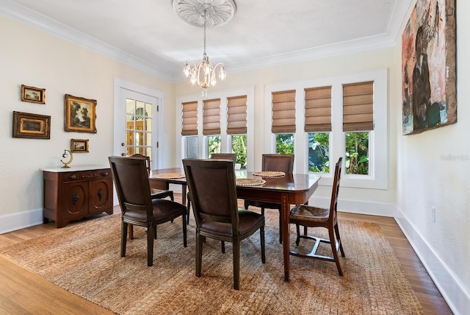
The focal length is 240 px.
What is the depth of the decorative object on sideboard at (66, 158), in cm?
343.0
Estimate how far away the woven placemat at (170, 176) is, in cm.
253.9
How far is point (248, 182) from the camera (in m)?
2.104
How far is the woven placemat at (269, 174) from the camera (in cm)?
271.0
